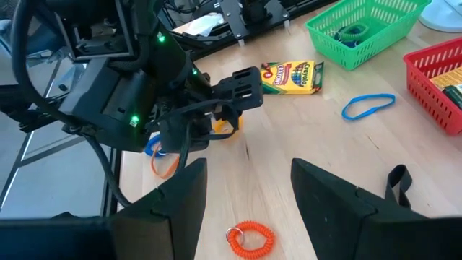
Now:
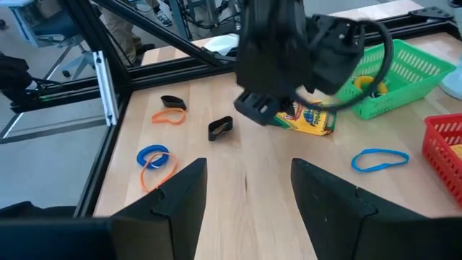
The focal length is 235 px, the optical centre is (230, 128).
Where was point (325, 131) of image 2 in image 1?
[313, 89]
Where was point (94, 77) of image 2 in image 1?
hidden
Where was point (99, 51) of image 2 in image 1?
hidden
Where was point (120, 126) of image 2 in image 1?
hidden
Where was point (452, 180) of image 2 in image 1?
[436, 109]
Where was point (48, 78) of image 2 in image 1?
[47, 95]
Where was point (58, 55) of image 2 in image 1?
[51, 71]
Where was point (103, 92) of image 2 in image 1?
hidden
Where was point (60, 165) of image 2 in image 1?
[79, 175]
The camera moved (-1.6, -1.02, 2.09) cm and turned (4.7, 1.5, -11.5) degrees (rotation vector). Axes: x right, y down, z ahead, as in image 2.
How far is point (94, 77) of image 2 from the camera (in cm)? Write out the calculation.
Match in image 1: hidden, so can't triangulate
Depth by eye ≈ 57.9 cm
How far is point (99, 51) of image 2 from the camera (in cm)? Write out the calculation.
Match in image 1: hidden, so can't triangulate
Depth by eye ≈ 47.0 cm
